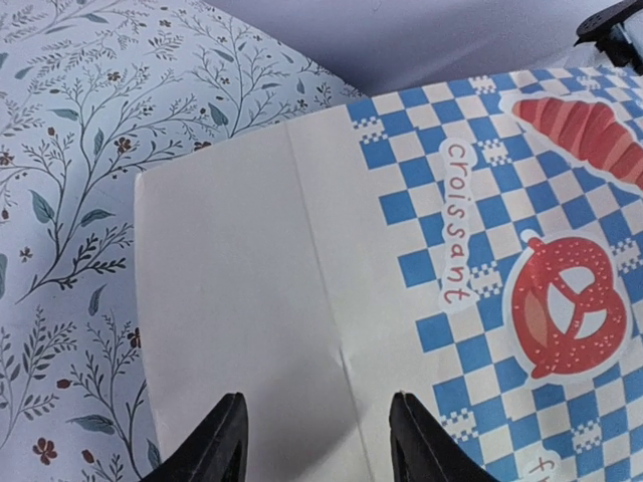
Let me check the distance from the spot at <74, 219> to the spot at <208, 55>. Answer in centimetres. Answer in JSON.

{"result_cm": 25.7}

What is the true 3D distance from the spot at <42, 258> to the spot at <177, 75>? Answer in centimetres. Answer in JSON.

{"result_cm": 23.4}

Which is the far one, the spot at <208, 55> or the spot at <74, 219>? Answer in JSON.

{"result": "spot at <208, 55>"}

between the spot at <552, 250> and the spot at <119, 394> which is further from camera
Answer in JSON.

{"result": "spot at <119, 394>"}

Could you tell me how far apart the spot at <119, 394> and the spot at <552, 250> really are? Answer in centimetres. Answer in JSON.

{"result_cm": 25.8}

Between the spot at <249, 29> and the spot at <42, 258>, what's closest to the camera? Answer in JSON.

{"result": "spot at <42, 258>"}

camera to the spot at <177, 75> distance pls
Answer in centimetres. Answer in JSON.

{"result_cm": 31.9}

